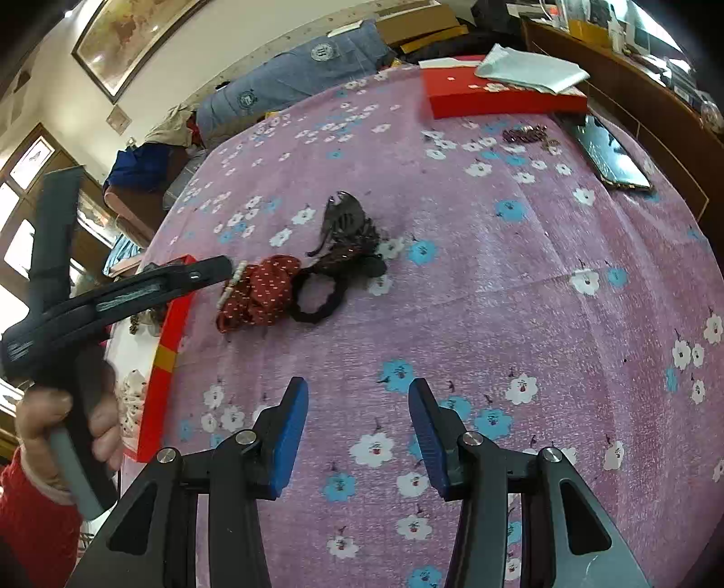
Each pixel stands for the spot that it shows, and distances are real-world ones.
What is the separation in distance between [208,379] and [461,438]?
0.787ft

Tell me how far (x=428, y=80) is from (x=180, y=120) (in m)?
2.037

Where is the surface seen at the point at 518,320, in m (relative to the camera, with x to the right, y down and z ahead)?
(0.105, 0.006, 0.160)

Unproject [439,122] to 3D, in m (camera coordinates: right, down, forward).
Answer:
(0.106, -0.244, 0.287)

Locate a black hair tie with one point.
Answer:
(316, 298)

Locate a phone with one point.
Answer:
[610,158]

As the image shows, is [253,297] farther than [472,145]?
No

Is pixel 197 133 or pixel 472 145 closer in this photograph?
pixel 472 145

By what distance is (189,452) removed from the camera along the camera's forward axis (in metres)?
0.207

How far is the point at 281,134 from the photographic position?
1.487 feet

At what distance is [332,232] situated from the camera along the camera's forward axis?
21.8 cm

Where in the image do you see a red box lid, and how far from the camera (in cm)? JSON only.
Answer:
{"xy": [497, 99], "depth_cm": 24.2}

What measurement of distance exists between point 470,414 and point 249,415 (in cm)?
16.6

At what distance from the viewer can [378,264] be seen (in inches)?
8.50

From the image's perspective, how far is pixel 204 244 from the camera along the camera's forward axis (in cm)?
35.7

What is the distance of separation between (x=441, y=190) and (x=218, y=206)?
357 millimetres

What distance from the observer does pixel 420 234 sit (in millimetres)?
219

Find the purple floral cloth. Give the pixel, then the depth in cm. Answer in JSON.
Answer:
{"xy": [497, 280], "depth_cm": 17.7}

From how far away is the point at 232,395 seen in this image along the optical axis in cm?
21.7

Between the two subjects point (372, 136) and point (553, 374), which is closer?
point (553, 374)

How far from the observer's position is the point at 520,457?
0.217 feet
